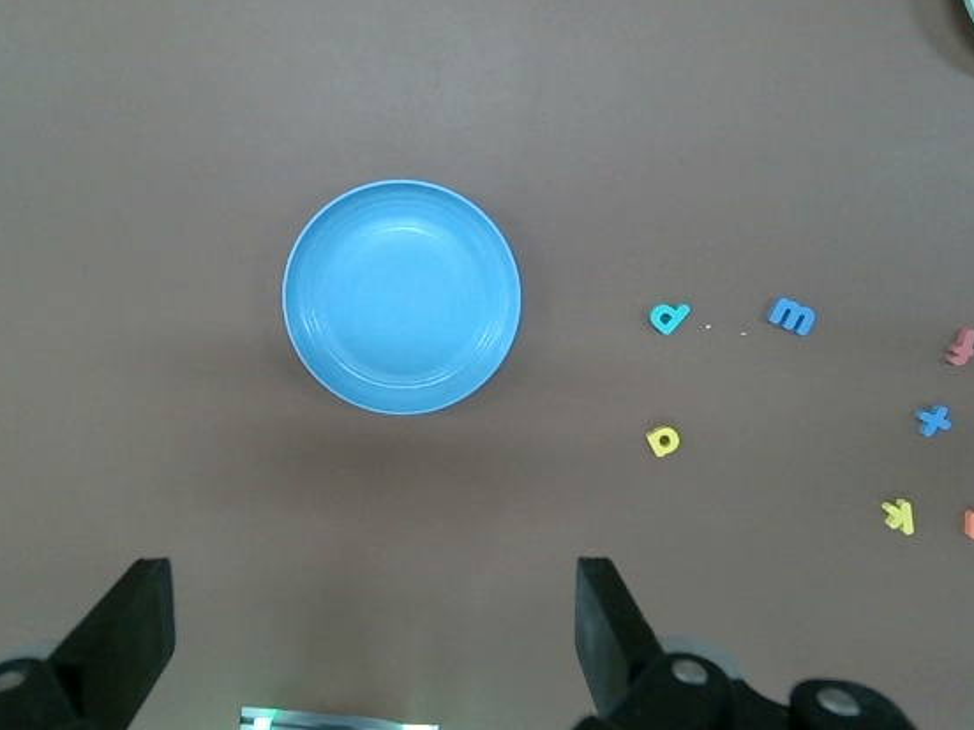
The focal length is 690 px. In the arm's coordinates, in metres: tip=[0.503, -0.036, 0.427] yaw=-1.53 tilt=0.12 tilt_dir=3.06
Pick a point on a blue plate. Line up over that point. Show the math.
Blue plate: pixel (401, 293)
Where the gripper would land: (415, 283)
Gap right in the picture: about -0.012 m
Gap up in the picture: about -0.009 m
Picture right, in the arm's axes = (cos(yaw), sin(yaw)) = (cos(-1.53), sin(-1.53)) = (0.041, -0.999)
Picture up, in the arm's axes = (-sin(yaw), cos(yaw)) = (0.999, 0.041)
Move = gap right * picture right + gap up * picture up = -0.012 * (0.041, -0.999) + (-0.009) * (0.999, 0.041) = (-0.009, 0.012) m
New position = tip + move = (0.503, -0.036) + (-0.009, 0.012) = (0.494, -0.024) m
Distance to move = sqrt((-0.009)^2 + 0.012^2) = 0.015 m
Already lined up (within 0.02 m)? 0.015 < 0.02, so yes
